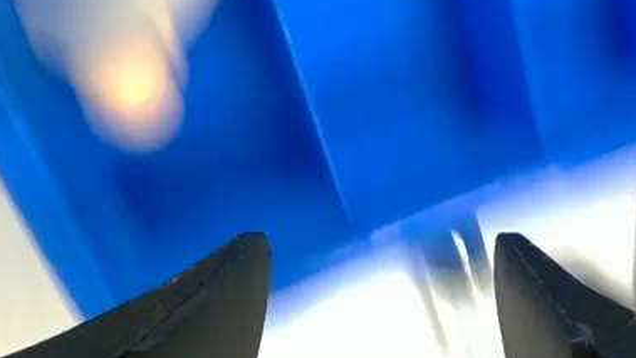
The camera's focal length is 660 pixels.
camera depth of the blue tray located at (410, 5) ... 29.2 cm.
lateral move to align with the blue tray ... Right 1.0 cm.
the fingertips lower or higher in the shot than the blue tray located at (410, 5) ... Lower.
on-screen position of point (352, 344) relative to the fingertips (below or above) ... Below.
